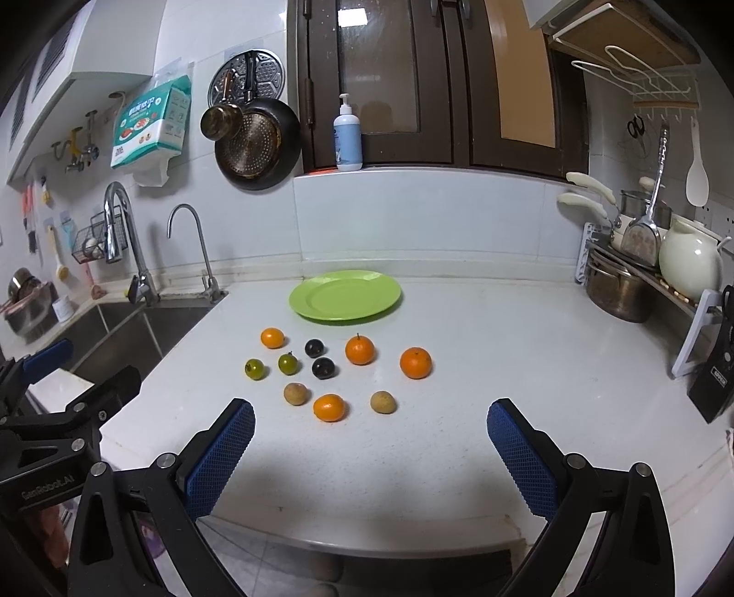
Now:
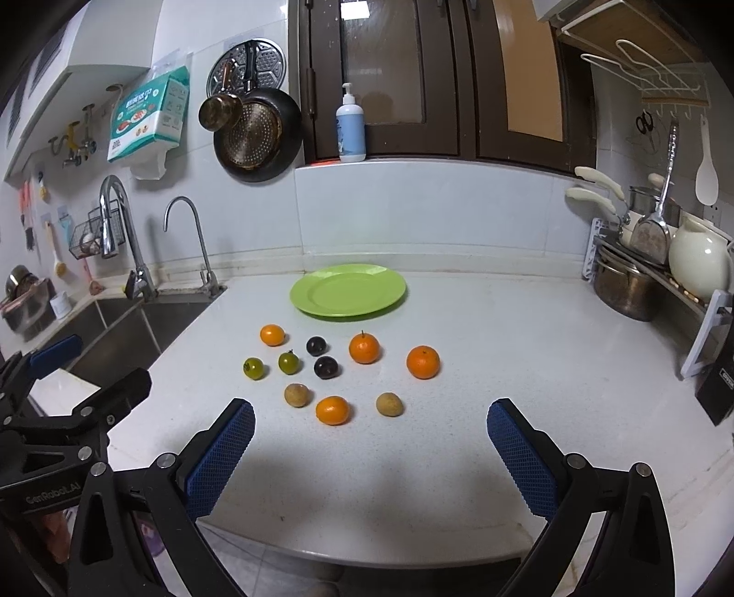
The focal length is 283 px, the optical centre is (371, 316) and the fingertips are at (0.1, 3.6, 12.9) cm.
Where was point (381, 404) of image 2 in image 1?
[375, 402]
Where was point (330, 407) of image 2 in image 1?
[327, 404]
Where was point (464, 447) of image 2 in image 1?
[453, 443]
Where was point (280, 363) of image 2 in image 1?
[280, 364]
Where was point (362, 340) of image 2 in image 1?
[357, 342]
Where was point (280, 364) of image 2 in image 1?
[280, 365]
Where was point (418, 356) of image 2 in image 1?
[411, 357]
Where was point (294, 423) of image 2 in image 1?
[292, 421]
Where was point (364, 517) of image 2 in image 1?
[358, 508]
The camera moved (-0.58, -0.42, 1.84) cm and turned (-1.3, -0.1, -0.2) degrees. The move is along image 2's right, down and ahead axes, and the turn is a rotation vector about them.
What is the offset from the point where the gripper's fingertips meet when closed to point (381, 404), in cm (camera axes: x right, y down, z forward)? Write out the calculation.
Same point in image 1: (375, 402)
Lens distortion: small
Corrected for the turn = (375, 402) rotated by (1.3, 0.1, 0.2) degrees = (375, 395)
Disparity in y = 395 − 404 = -9 px, too small to triangulate
Estimated depth ≈ 28.8 cm
Right of the camera ≈ 1.1 cm
Down from the camera ≈ 9.3 cm
Offset = (right, down, depth) − fingertips = (1.1, 9.3, 28.8) − (0.1, 3.6, 12.9) = (1.0, 5.7, 15.9) cm
Between the fingers? no
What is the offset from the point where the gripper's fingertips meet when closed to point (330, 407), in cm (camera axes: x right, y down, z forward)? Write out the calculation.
Same point in image 1: (327, 404)
Lens distortion: small
Corrected for the turn = (327, 404) rotated by (1.3, 0.1, 0.2) degrees = (328, 397)
Disparity in y = 397 − 407 = -10 px
Pixels from centre = 397 − 316 = 81 px
Depth = (focal length × move down − pixels from centre × move ahead) ÷ disparity = (283 × (-0.42) − 81 × 1.84) ÷ (-10) = (-118.86 − 149.04) ÷ (-10) = -267.9 ÷ (-10) = 26.8 cm
Right of the camera ≈ -4.0 cm
Down from the camera ≈ 9.0 cm
Offset = (right, down, depth) − fingertips = (-4.0, 9.0, 26.8) − (0.1, 3.6, 12.9) = (-4.1, 5.4, 13.9) cm
Between the fingers? no
